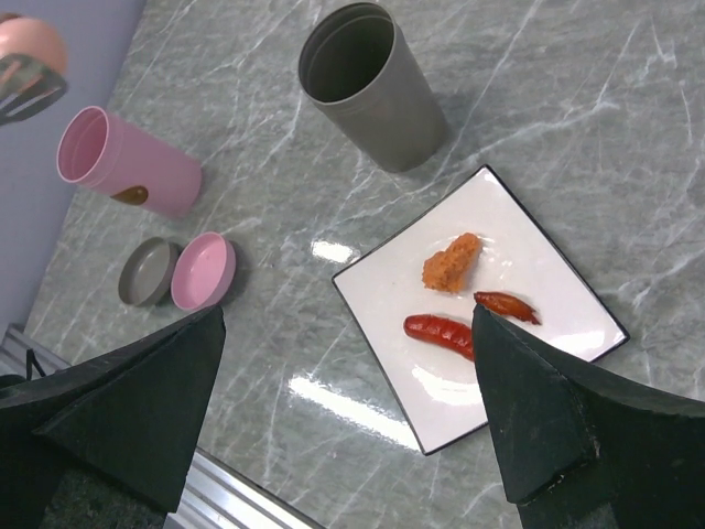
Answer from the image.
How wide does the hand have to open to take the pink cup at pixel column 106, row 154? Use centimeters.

10.0 centimeters.

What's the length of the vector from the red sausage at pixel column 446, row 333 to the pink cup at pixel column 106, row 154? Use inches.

18.4 inches.

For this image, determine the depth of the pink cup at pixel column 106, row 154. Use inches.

21.2 inches.

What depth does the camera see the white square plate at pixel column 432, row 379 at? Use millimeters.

435 millimeters.

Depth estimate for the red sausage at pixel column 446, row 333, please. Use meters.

0.422 meters.

